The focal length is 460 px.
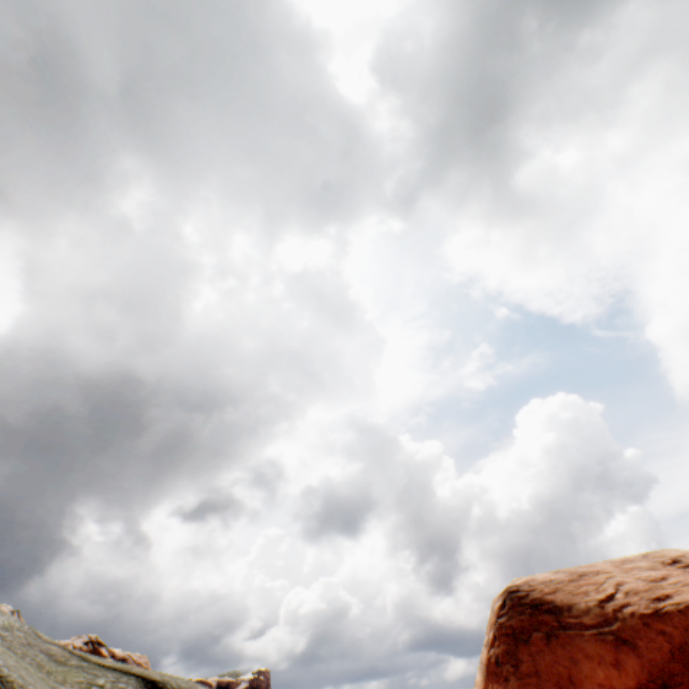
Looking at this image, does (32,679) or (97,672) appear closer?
(32,679)

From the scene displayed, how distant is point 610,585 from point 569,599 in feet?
6.28

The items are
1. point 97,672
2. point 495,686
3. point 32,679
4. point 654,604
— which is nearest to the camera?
point 654,604

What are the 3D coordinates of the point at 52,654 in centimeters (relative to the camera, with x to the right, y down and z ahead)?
(-2954, 3222, 5098)

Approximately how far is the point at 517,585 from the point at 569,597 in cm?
221

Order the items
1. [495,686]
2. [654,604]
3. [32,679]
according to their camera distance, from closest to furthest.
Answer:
[654,604], [495,686], [32,679]

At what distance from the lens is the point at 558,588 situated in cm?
1807

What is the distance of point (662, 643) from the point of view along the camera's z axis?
1440 cm

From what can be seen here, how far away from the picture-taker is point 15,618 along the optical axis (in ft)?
184

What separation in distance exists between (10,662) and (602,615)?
4563cm

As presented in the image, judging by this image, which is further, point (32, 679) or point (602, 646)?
point (32, 679)

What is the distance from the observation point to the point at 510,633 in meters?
17.4

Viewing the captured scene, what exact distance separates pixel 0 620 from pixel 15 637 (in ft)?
12.4

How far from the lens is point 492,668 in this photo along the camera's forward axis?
17704mm

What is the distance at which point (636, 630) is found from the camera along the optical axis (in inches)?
591

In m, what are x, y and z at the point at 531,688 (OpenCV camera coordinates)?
(6.75, 12.18, 15.82)

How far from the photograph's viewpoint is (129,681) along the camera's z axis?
51036 millimetres

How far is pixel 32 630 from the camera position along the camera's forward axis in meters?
56.2

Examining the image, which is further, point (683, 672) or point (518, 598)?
point (518, 598)

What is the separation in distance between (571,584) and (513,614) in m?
2.78

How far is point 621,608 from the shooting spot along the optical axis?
52.2 ft

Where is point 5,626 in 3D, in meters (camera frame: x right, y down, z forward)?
(-34.95, 29.64, 52.17)

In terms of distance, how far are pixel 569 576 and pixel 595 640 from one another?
3.62 m
